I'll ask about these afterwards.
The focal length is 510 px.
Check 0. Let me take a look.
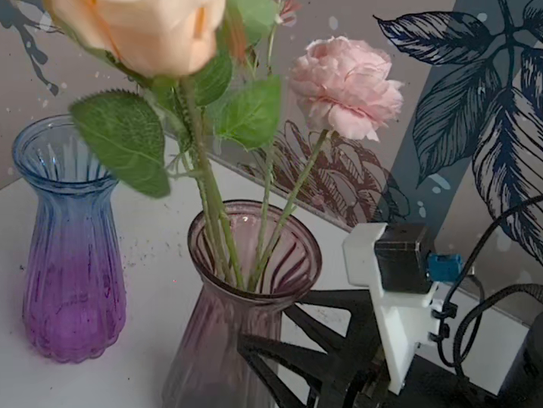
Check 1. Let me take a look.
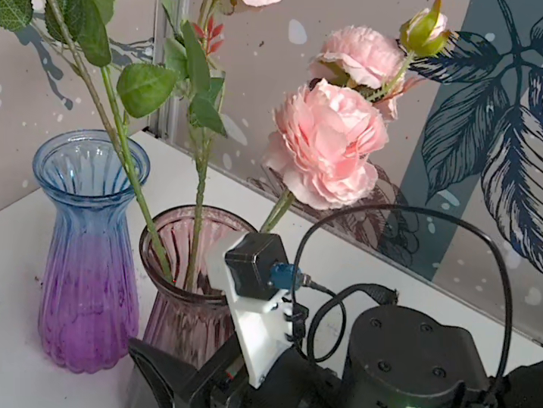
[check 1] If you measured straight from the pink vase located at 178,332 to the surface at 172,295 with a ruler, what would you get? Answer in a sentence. A string stretched from the pink vase located at 178,332 to the surface at 172,295 would measure 1.3in.
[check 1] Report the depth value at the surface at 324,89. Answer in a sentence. Measured from the camera, the surface at 324,89 is 12.9in away.
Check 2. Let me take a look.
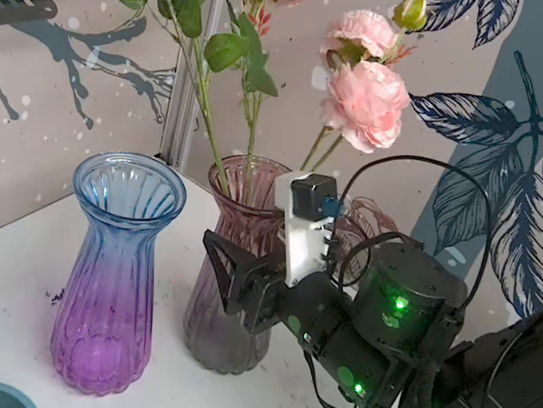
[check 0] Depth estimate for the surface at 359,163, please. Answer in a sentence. The surface at 359,163 sits 30.5in from the camera.
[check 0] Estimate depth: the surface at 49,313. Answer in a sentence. The camera sees the surface at 49,313 at a depth of 18.2in.
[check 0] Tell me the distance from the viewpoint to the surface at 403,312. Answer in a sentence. The estimated depth of the surface at 403,312 from the camera is 13.0in.
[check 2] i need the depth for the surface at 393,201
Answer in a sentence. Looking through the camera, the surface at 393,201 is about 30.8in away.
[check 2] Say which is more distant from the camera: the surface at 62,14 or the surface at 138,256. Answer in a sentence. Out of the surface at 62,14 and the surface at 138,256, the one further from the camera is the surface at 62,14.
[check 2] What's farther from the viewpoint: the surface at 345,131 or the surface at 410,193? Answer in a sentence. Ranking the surface at 345,131 and the surface at 410,193 by depth, the farther comes out as the surface at 410,193.
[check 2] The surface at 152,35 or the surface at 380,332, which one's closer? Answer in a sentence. Between the surface at 152,35 and the surface at 380,332, the nearer to the camera turns out to be the surface at 380,332.
